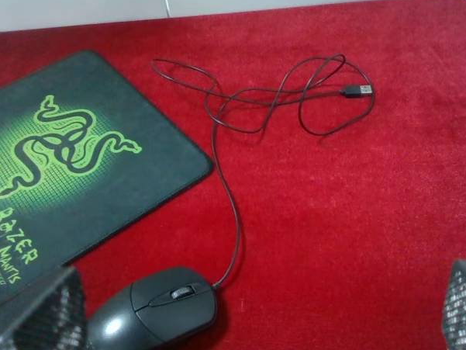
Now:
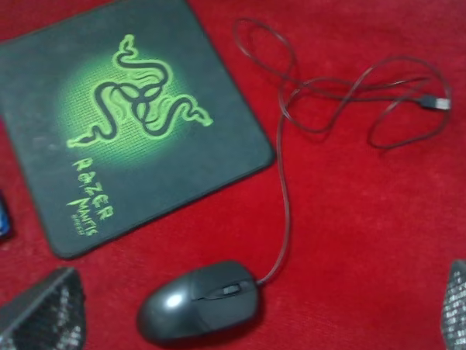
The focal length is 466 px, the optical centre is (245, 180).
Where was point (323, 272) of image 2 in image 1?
[286, 260]
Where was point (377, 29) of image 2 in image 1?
[289, 48]
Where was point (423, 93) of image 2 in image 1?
[345, 85]
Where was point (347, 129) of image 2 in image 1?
[280, 128]
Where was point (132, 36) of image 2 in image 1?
[52, 96]
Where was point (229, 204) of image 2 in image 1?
[171, 218]
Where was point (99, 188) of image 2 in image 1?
[22, 233]
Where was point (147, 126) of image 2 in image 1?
[73, 165]
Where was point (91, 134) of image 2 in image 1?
[12, 185]
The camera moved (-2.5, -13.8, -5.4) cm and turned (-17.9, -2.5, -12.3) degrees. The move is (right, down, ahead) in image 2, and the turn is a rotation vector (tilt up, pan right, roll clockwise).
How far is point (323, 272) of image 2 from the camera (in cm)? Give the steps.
Same point in image 1: (286, 260)
Lens distortion: small
Corrected for the turn = (286, 260) rotated by (17.9, 2.5, 12.3) degrees = (304, 123)
Parallax in y = 123 − 272 = -149 px
Pixels from centre = 123 − 180 = -57 px
Depth = (focal length × move down − pixels from centre × move ahead) / parallax = (466 × (-13.8) − (-57) × (-5.4)) / (-149) = (-6430.8 − 307.8) / (-149) = -6738.6 / (-149) = 45.2 cm
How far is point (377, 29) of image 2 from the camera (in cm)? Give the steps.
Same point in image 1: (289, 48)
Lens distortion: small
Corrected for the turn = (289, 48) rotated by (17.9, 2.5, 12.3) degrees = (367, -113)
Parallax in y = -113 − 29 = -142 px
Pixels from centre = -113 − 180 = -293 px
Depth = (focal length × move down − pixels from centre × move ahead) / parallax = (466 × (-13.8) − (-293) × (-5.4)) / (-142) = (-6430.8 − 1582.2) / (-142) = -8013 / (-142) = 56.4 cm
